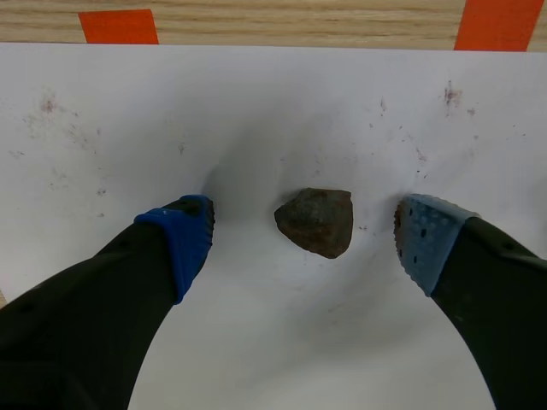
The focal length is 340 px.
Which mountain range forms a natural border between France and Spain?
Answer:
The Pyrenees form the natural border between France and Spain.
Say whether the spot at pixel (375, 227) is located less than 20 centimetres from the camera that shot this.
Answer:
Yes.
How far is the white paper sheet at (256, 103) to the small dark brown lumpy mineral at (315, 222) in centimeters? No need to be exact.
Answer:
Just about 4 centimetres.
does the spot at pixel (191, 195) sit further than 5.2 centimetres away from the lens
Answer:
Yes.
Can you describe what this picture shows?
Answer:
A small dark brown stone sits on a smudged white surface between two black gripper fingers with blue tips, with a strip of wood and orange tape along the top.
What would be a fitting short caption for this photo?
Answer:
Brown stone between gripper fingers
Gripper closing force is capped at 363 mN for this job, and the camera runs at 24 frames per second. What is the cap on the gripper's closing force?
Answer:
363 mN
